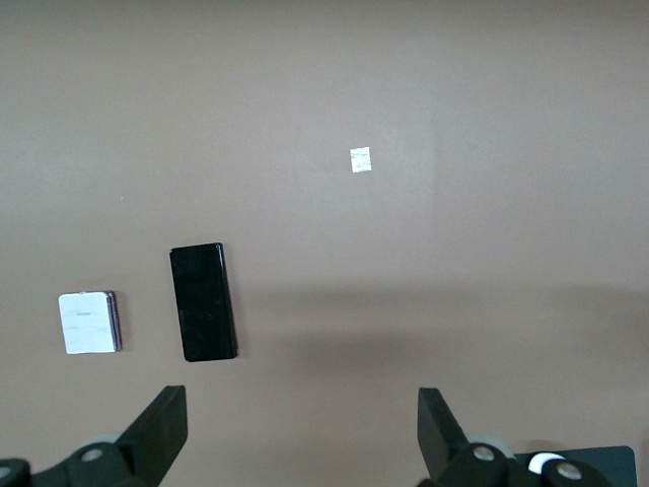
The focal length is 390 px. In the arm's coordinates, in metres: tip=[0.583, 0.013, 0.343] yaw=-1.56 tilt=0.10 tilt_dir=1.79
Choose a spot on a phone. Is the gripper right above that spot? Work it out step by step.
Phone: at (204, 303)
Where the gripper would land: (347, 265)
Offset right in the image: about -0.193 m
Offset up in the image: about -0.050 m
Image right, in the arm's axes = (cos(yaw), sin(yaw)) = (cos(-1.56), sin(-1.56)) = (0.011, -1.000)
Image up, in the arm's axes = (-sin(yaw), cos(yaw)) = (1.000, 0.011)
Move = offset right * image right + offset up * image up = -0.193 * (0.011, -1.000) + (-0.050) * (1.000, 0.011) = (-0.052, 0.192) m
Target = tip + move = (0.583, 0.013) + (-0.052, 0.192) = (0.531, 0.205) m
Distance to move = sqrt((-0.052)^2 + 0.192^2) = 0.199 m
Lined up (within 0.02 m)? 0.199 >= 0.02, so no
